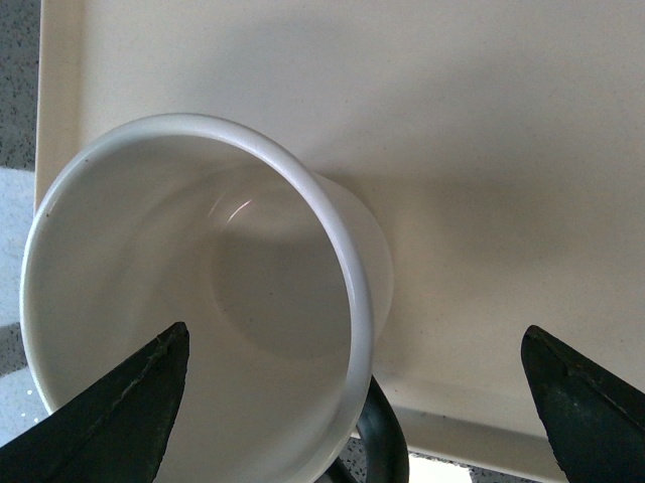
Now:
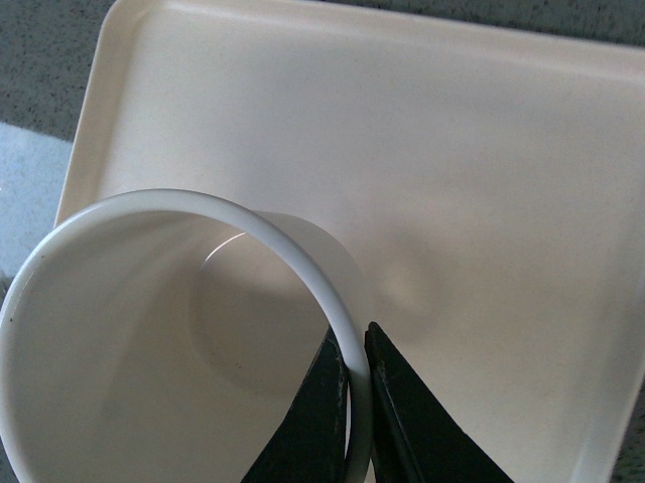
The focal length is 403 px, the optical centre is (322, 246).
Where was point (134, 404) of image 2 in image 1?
hidden
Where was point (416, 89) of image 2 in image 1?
out of view
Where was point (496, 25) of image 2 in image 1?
out of view
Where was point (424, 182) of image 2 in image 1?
[453, 79]
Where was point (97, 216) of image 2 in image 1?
moved
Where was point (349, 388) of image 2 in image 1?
on the gripper
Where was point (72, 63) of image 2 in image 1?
[21, 37]
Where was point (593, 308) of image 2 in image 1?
out of view
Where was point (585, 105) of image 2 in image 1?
out of view
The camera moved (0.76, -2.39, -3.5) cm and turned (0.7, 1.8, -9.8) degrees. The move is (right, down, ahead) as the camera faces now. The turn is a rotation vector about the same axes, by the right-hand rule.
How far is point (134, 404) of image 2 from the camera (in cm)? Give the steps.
Match in image 1: hidden, so can't triangulate
Estimated depth ≈ 13.3 cm
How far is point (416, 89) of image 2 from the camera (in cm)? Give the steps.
Match in image 1: out of view, so can't triangulate
Estimated depth ≈ 19.8 cm
